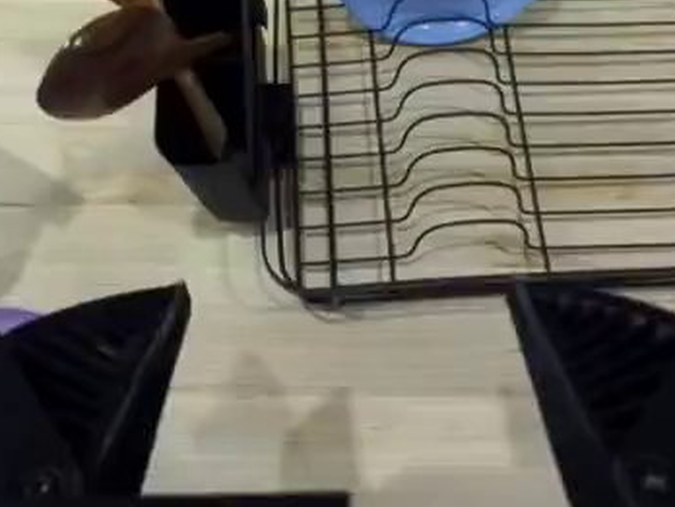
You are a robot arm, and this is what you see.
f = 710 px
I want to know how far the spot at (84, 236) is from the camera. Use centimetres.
51.0 centimetres
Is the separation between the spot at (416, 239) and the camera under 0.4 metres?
No
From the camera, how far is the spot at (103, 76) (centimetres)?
30.1 centimetres
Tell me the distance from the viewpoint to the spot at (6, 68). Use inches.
21.9 inches
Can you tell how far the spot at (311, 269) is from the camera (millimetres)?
501 millimetres
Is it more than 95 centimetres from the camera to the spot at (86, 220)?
No
